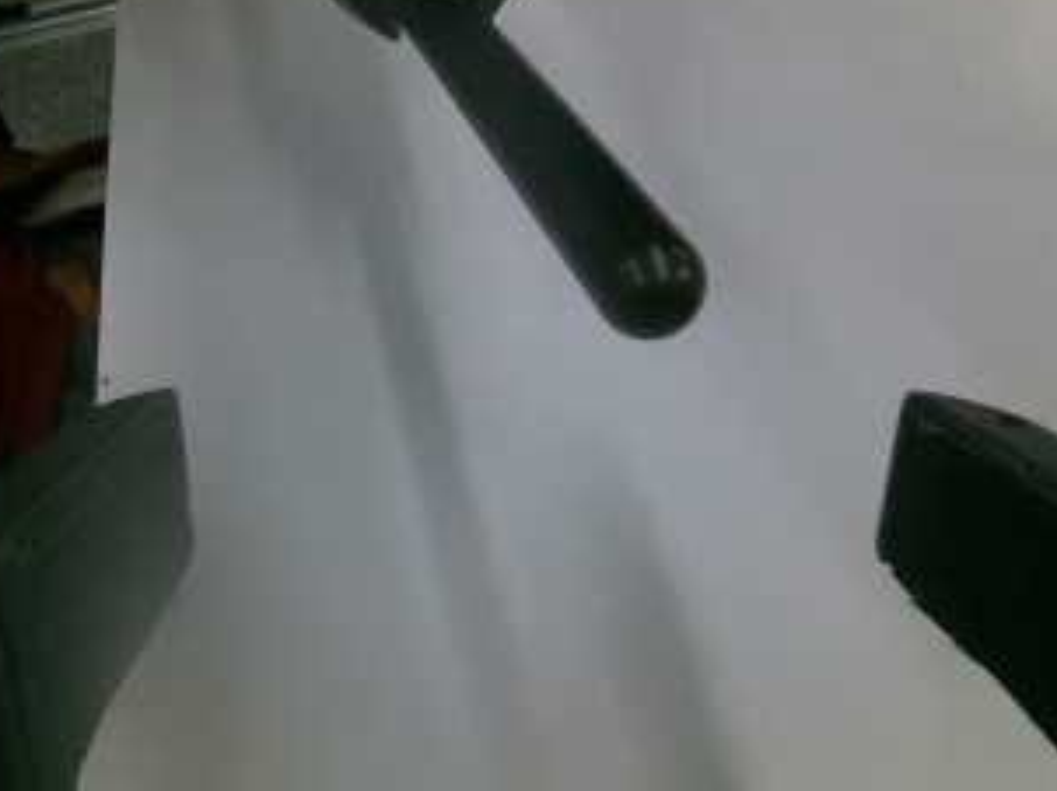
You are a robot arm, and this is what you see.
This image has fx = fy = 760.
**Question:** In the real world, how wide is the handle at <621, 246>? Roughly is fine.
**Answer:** I'd say 1 cm.

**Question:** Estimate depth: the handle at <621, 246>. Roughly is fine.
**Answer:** 8 cm.

